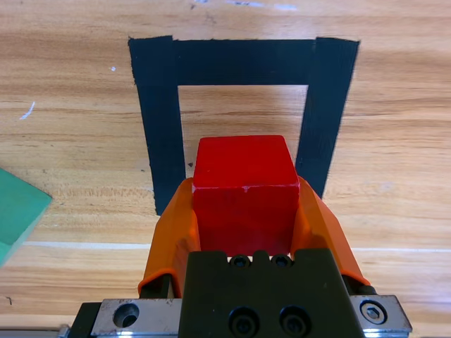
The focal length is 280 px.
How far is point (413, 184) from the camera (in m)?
0.16
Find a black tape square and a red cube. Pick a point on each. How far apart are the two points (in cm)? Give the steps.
Black tape square: at (160, 120), depth ≈ 14.3 cm
Red cube: at (244, 190), depth ≈ 10.5 cm
Offset in the image plane ≈ 5.3 cm
Depth offset = 14.3 − 10.5 = 3.8 cm
Distance = √(offset in the image plane² + depth offset²) = √(5.3² + 3.8²) = 6.5 cm
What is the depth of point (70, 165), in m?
0.16
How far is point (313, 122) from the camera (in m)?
0.14
